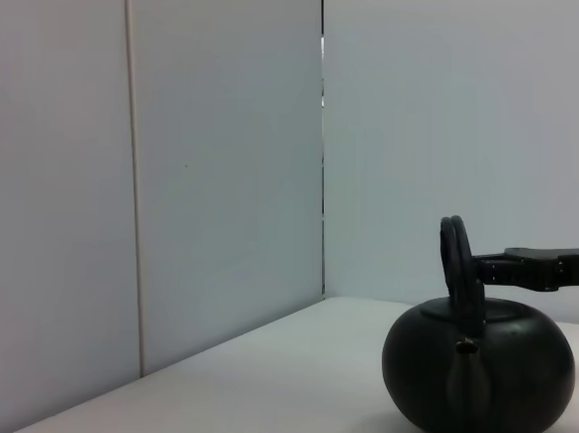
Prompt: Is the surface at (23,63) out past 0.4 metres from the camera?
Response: Yes.

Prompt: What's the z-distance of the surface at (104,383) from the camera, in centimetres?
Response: Somewhere near 57.1 centimetres.

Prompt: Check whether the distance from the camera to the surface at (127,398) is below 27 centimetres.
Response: No.

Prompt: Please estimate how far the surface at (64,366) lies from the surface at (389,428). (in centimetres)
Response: Estimated: 28.3 centimetres.

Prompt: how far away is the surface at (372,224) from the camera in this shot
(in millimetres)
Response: 928 millimetres from the camera.

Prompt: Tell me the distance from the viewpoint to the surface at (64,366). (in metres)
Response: Looks like 0.531 metres.

